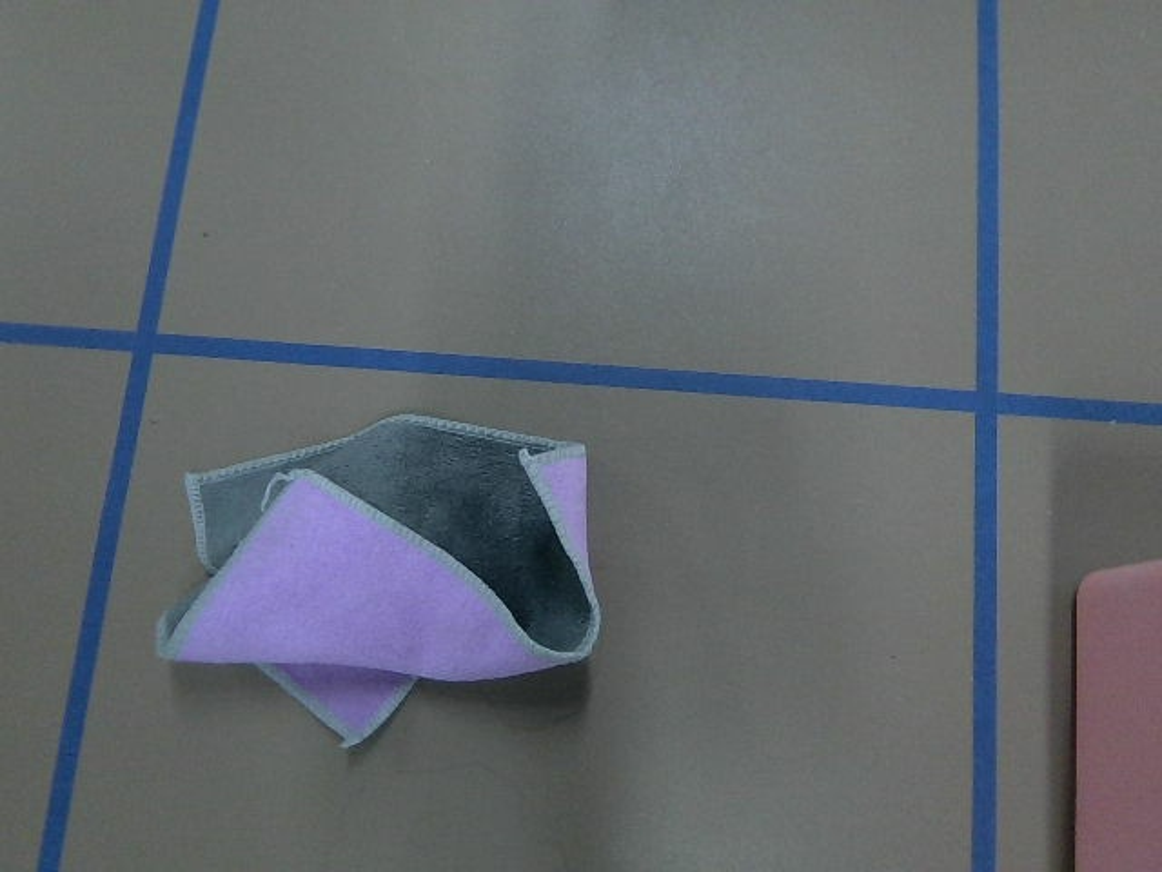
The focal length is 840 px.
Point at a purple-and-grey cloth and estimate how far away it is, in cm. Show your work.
Pixel: (382, 558)
Endpoints: (158, 642), (586, 520)
Apparent size = √((586 - 158)² + (642 - 520)²) = 445 px
Actual size ≈ 18.7 cm
Distance = focal length · actual size / apparent size = 840 · 18.7 / 445 = 35.3 cm
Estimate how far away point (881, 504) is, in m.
0.382
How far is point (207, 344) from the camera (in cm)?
40.8
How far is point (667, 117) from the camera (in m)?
0.419
